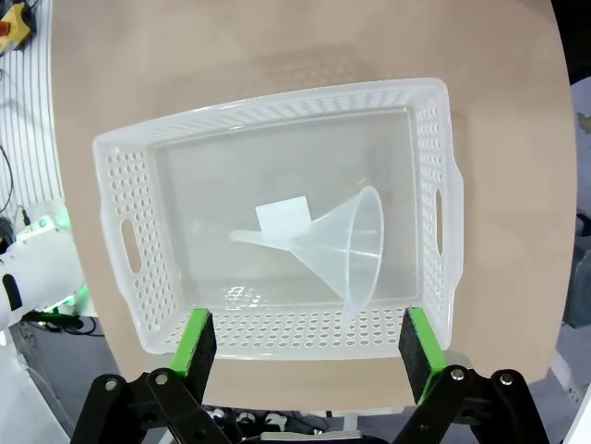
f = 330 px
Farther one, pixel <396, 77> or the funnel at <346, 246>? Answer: funnel at <346, 246>
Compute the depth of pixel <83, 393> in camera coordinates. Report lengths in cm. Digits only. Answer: 174.4
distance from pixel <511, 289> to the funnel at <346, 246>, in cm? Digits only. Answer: 19.0
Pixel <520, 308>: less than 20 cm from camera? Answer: no
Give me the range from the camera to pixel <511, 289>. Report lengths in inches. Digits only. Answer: 12.1
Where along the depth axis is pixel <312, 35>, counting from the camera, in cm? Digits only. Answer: 27.3
